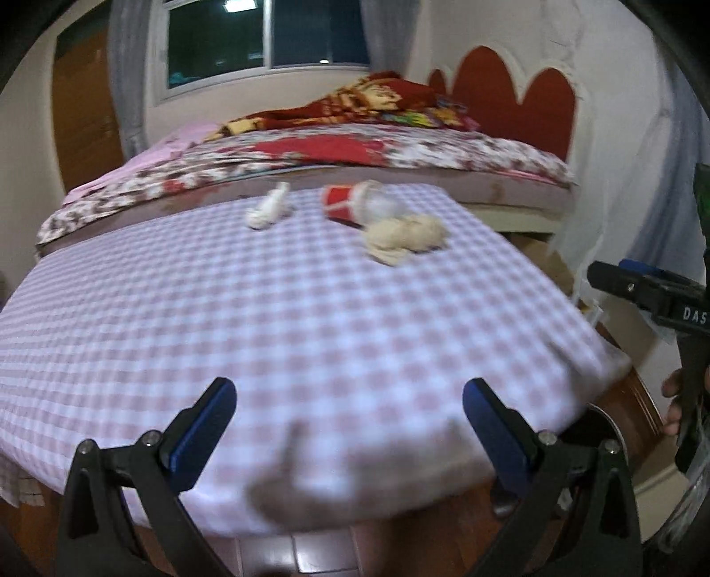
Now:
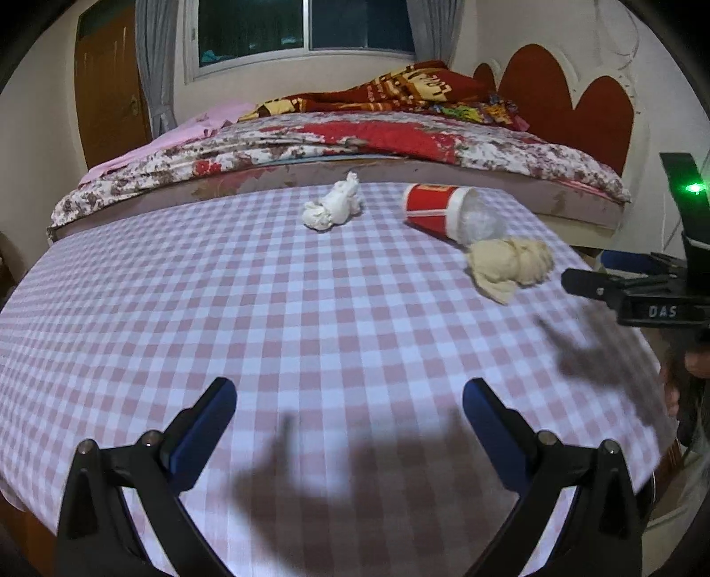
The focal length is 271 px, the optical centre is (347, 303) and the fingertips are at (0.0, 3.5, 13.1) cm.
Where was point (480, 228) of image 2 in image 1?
[379, 212]
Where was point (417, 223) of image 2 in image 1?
[333, 215]
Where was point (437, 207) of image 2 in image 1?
[342, 200]
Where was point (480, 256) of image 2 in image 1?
[373, 231]
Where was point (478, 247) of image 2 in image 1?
[375, 226]
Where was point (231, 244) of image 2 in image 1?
[192, 245]
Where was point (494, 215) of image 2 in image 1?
[395, 201]
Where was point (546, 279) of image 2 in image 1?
[443, 247]
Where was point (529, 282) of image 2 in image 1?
[420, 248]
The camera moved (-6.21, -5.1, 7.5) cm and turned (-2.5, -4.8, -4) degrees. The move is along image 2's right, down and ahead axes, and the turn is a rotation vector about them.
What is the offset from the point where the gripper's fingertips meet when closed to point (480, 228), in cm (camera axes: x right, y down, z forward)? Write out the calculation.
Same point in image 1: (379, 212)
Lens distortion: too large to triangulate
Estimated depth ≈ 25.5 cm
Right of the camera ≈ 14.1 cm
Down from the camera ≈ -7.9 cm
Offset = (right, down, depth) − fingertips = (14.1, -7.9, 25.5) − (0.0, 3.5, 13.1) = (14.1, -11.4, 12.4) cm
Between the fingers? no
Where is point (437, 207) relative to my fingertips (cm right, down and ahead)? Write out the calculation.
Same point in image 1: (342, 200)
Lens distortion: too large to triangulate
Estimated depth ≈ 27.0 cm
Right of the camera ≈ 9.8 cm
Down from the camera ≈ -10.5 cm
Offset = (right, down, depth) − fingertips = (9.8, -10.5, 27.0) − (0.0, 3.5, 13.1) = (9.8, -14.0, 13.9) cm
Between the fingers? no
